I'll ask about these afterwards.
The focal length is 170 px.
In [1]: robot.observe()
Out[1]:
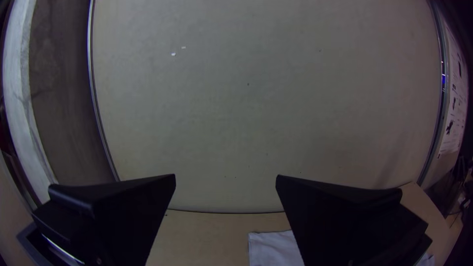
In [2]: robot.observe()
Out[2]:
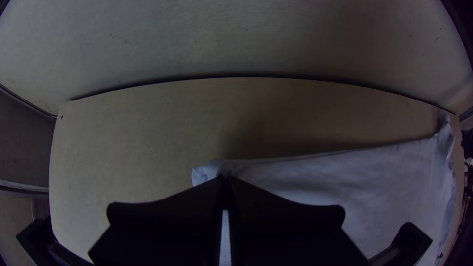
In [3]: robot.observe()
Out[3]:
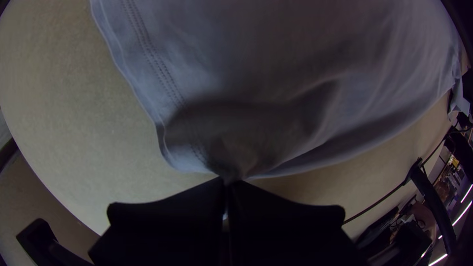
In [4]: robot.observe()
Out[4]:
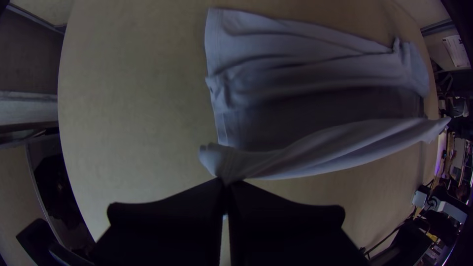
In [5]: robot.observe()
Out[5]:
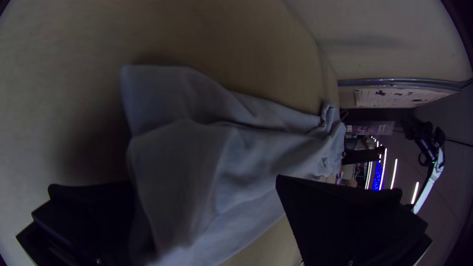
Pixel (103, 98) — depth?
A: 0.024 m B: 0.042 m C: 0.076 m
C: 0.076 m
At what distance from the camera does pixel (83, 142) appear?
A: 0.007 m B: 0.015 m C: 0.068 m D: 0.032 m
C: 0.068 m
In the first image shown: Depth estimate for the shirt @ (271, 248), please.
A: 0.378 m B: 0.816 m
A: 0.378 m
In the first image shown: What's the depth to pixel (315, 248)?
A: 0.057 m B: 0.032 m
A: 0.057 m
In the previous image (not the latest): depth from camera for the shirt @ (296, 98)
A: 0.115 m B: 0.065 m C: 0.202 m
C: 0.202 m
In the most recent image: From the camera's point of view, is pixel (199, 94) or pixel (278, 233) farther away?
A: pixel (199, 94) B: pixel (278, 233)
B: pixel (278, 233)
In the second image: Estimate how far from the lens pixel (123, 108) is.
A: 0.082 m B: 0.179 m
B: 0.179 m
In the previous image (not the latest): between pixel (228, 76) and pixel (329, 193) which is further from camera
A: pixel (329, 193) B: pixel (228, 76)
A: pixel (329, 193)
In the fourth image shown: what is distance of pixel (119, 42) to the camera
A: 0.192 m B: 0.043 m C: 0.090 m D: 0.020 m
A: 0.192 m
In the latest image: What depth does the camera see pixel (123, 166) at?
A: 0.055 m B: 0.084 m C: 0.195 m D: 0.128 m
B: 0.084 m
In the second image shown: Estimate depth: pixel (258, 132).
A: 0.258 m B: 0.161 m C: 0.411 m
B: 0.161 m
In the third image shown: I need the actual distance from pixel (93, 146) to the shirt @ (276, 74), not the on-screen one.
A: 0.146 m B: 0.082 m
A: 0.146 m
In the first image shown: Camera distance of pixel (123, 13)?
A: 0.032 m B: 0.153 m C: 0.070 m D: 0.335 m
D: 0.335 m
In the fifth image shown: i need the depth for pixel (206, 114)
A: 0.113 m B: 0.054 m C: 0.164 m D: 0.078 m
A: 0.113 m
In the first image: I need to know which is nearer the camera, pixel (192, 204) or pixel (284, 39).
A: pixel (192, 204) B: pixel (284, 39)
B: pixel (284, 39)
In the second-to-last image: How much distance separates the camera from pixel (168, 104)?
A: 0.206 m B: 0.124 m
A: 0.206 m
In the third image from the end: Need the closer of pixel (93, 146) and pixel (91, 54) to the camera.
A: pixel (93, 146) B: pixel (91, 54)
B: pixel (91, 54)
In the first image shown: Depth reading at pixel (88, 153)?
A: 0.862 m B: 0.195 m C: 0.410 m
C: 0.410 m
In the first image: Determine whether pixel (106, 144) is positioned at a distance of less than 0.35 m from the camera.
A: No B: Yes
A: No
